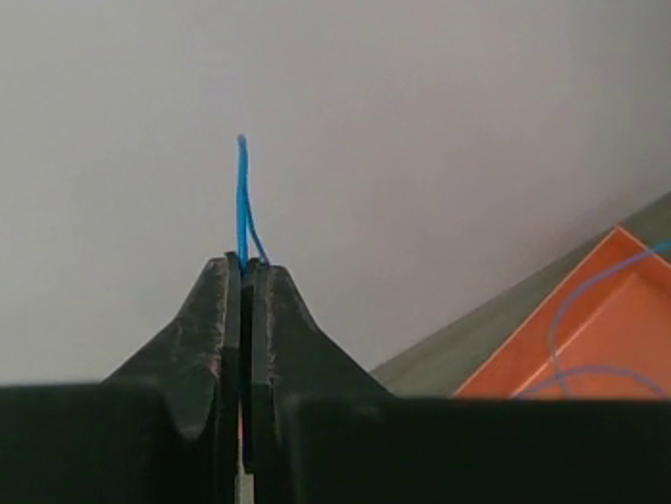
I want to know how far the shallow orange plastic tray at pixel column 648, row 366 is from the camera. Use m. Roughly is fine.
Estimated at 0.49m.
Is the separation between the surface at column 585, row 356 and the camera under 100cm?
Yes
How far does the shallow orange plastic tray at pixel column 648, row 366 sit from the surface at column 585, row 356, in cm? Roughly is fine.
~4cm
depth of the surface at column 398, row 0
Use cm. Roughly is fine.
About 33cm.
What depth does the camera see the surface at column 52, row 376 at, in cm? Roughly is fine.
Close to 46cm.
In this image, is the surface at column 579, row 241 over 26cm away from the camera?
Yes
